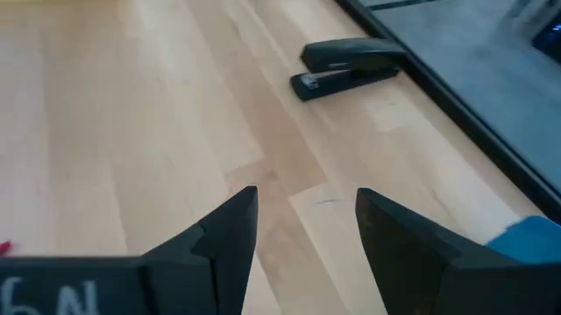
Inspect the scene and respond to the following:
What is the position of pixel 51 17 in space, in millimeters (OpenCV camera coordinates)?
(-300, -182, 367)

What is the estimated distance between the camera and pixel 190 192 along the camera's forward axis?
25.4cm

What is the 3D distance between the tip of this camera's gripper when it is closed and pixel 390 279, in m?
0.039

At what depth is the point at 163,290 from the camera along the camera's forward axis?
0.134ft

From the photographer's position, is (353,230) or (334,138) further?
(334,138)

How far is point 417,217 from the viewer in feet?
0.267

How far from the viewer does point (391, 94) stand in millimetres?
363

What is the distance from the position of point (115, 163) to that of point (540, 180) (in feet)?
1.397

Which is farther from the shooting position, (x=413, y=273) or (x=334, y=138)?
(x=334, y=138)

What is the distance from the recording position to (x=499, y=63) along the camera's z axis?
1.960m

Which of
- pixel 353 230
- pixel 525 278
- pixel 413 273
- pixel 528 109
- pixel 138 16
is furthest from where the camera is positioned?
pixel 528 109

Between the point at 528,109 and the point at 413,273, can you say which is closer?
the point at 413,273

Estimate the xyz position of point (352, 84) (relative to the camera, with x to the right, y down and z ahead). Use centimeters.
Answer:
(9.0, -9.1, 35.5)

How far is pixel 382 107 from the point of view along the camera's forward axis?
13.72 inches

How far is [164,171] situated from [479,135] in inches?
13.68

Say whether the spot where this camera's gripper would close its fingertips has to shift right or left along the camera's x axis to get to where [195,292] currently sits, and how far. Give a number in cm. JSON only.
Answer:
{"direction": "left", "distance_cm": 2.7}

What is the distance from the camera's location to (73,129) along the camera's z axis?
27.6 cm

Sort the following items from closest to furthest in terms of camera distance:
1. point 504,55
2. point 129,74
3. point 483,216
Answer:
point 483,216, point 129,74, point 504,55

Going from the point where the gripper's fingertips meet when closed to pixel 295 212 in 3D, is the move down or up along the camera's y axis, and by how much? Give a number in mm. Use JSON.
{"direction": "down", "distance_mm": 32}

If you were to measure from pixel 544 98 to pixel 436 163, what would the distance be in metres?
2.142

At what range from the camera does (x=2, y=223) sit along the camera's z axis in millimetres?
219

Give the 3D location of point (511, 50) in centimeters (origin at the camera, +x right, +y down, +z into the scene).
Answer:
(171.1, -78.9, 208.0)

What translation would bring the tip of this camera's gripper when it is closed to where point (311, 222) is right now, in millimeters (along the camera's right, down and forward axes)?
(17, 40, 143)

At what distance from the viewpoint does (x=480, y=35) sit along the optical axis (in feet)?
7.072

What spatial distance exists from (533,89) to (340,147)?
2.234m

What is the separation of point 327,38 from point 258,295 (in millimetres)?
358

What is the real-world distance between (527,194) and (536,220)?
4.67 inches
